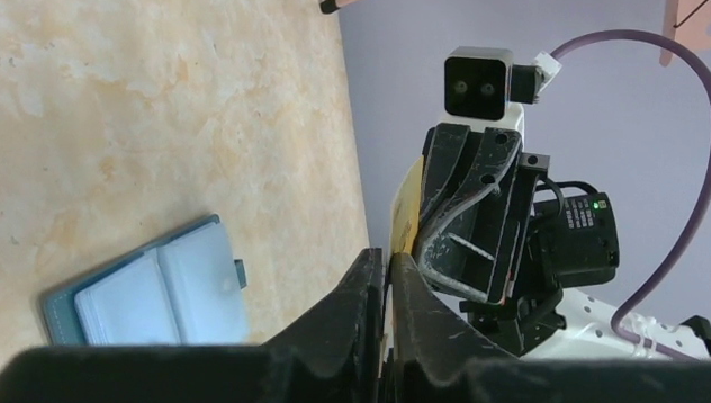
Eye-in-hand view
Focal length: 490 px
distance camera the point at 655,90
Answer in meters. Answer: 0.701
distance camera the point at 350,253
Answer in meters. Answer: 0.715
distance camera the point at 627,78
Answer in meters. Answer: 0.709
distance camera the point at 307,348
Answer in meters. Answer: 0.076
distance camera the point at 264,283
Answer in meters. Answer: 0.468
distance camera the point at 304,339
Answer in meters. Answer: 0.081
